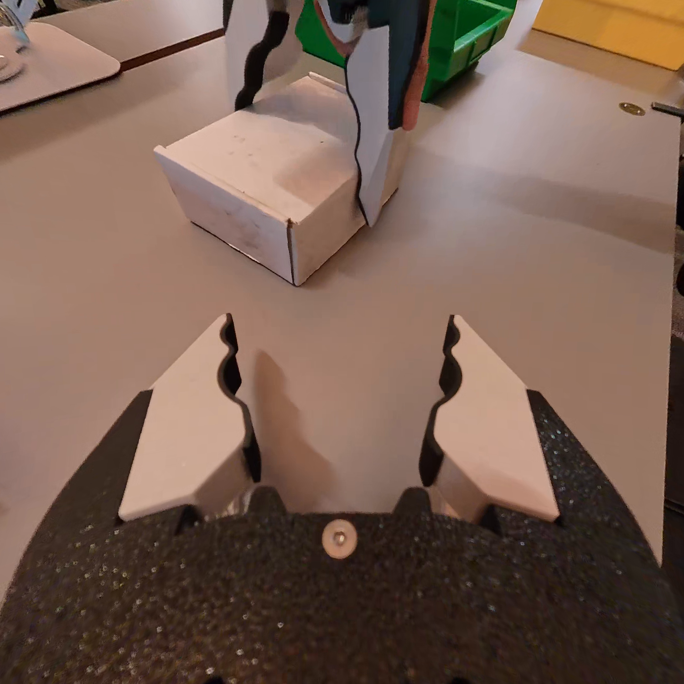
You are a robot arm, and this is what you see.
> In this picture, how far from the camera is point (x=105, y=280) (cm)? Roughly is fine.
The depth is 19 cm.
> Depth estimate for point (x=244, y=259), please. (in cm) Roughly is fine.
Somewhere near 21 cm.
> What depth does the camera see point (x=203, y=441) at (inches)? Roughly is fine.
I'd say 3 in.
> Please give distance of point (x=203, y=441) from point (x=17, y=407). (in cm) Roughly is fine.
Just about 16 cm.
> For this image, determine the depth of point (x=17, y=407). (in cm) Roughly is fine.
It's 15 cm away.
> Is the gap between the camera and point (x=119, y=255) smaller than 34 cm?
Yep
